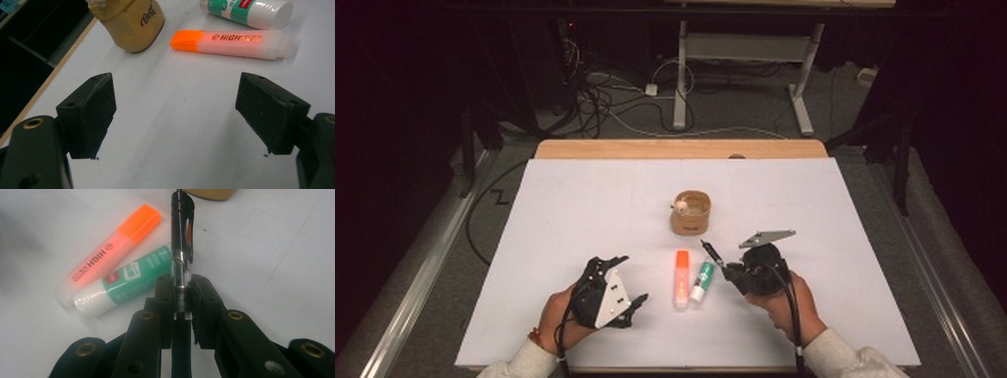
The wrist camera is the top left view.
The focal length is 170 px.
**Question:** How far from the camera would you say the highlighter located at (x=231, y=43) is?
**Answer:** about 0.157 m

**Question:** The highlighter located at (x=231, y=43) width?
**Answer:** about 0.024 m

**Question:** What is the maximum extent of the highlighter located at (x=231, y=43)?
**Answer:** about 0.117 m

